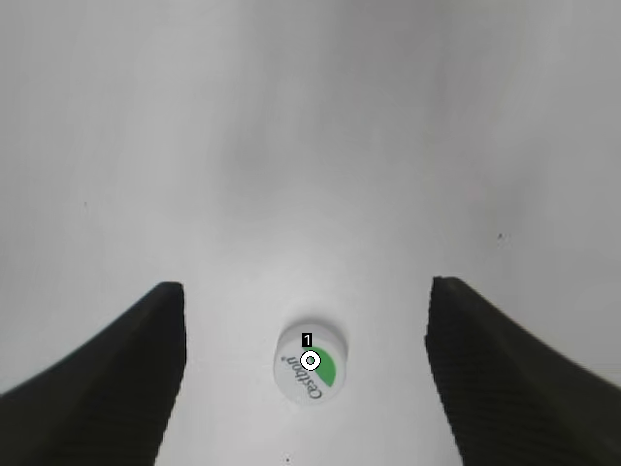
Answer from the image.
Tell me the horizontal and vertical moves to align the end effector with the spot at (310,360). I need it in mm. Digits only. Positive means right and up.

(+2, -63)

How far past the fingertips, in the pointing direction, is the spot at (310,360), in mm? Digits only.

55

